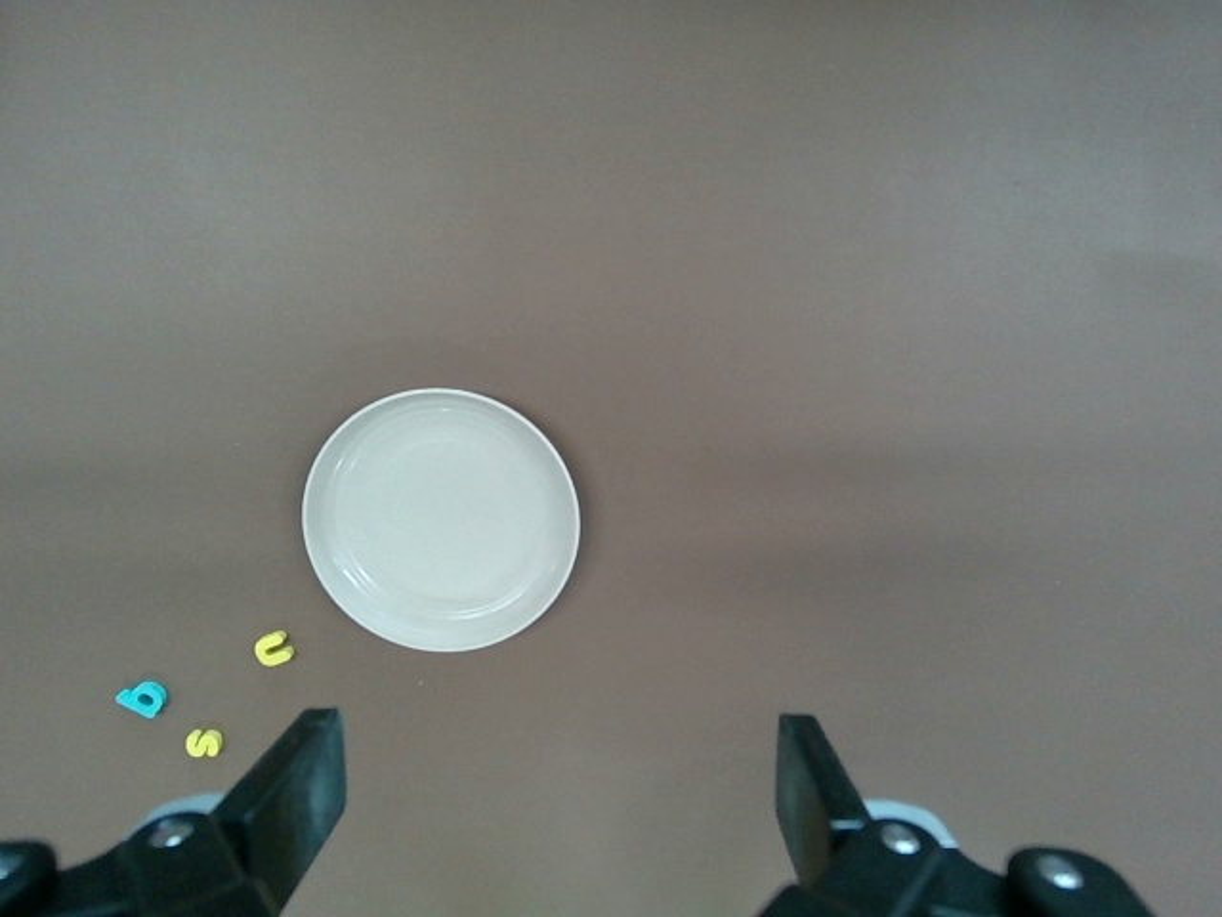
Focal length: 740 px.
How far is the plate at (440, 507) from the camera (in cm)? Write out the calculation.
Physical size ≈ 19.8 cm
Edge pixels: (302, 519), (579, 519)
Size in the image = 579 − 302 = 277 px
Distance from the camera = focal length × physical size ÷ size in the image = 740 × 19.8 ÷ 277 = 52.9 cm
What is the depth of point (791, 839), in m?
0.136
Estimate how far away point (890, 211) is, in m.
0.528
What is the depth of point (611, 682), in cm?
59.4
